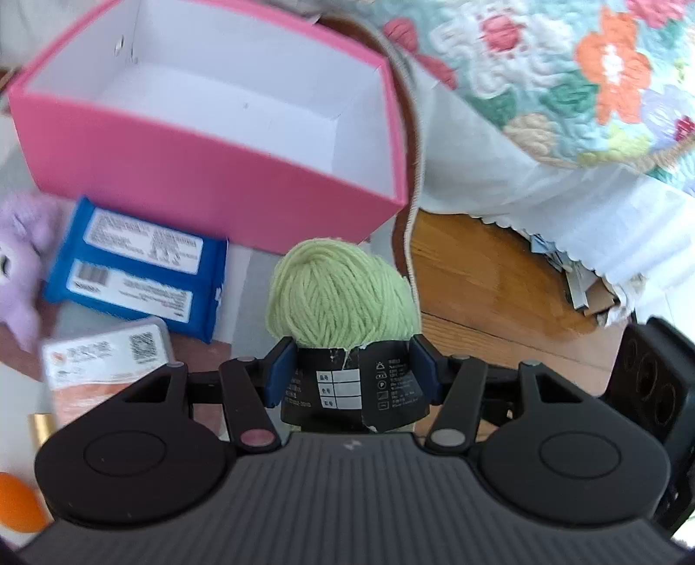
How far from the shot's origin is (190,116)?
0.912ft

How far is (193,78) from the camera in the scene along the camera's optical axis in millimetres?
296

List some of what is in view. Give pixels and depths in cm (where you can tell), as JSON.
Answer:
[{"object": "purple plush toy", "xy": [20, 261]}, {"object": "blue wipes pack", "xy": [139, 270], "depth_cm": 19.3}, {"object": "open pink box", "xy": [209, 174], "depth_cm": 18.6}, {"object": "floral quilt", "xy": [587, 78], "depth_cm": 22.7}]

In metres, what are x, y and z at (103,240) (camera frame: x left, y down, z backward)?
(0.175, -0.021, -0.182)

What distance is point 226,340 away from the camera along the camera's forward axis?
0.23m

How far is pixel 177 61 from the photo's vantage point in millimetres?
278

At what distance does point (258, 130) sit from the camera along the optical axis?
0.32 metres

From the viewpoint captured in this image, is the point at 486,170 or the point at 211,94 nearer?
the point at 211,94

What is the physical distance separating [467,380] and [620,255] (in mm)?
590

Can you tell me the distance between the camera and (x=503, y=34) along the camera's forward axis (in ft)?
0.76

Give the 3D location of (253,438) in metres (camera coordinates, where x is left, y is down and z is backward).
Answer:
(0.020, 0.036, -0.060)

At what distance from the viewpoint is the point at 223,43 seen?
269 millimetres

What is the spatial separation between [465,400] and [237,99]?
369 mm

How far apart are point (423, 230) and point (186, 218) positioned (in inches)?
11.56

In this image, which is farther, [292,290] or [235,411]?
[292,290]

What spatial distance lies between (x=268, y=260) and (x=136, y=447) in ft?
0.76

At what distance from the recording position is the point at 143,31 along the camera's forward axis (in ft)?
0.74

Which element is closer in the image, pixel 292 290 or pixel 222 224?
pixel 292 290
